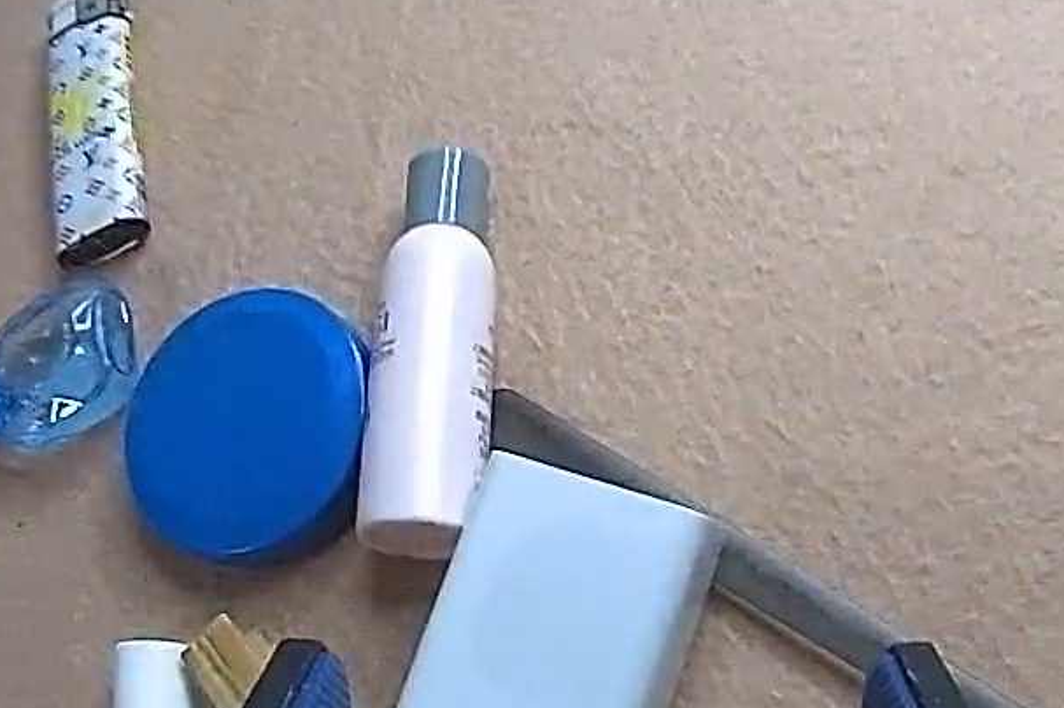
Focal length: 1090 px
- Which direction, right or left, would a robot push the round blue lid to get it to the white charger?
- right
- Take the white charger as the reference point: in the frame, is the round blue lid up or down from it?
- up
- Seen from the wrist camera, is moving the pink bottle toward the round blue lid a move to the right or to the left?
- left
- Does the pink bottle measure wider than 1.2 in?
- no
- As seen in the frame, should the pink bottle be carried up or down to reach the white charger?
- down
